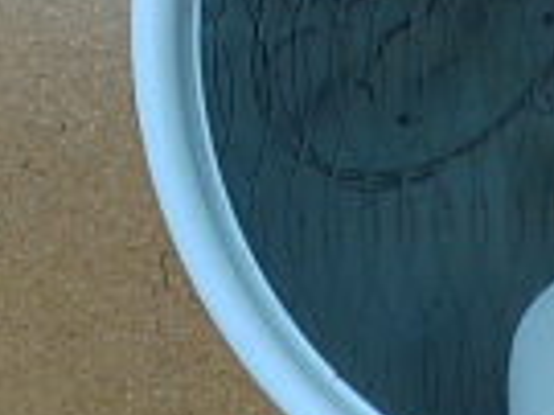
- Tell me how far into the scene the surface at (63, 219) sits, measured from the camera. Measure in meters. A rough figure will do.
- That's 0.54 meters.
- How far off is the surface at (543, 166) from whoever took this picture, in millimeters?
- Its depth is about 330 millimeters.
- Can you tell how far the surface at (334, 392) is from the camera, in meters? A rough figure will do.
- That's 0.35 meters.
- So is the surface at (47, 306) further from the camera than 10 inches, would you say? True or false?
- True
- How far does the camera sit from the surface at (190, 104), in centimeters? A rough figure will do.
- That's 33 centimeters.
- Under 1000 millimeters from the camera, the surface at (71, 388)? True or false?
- True
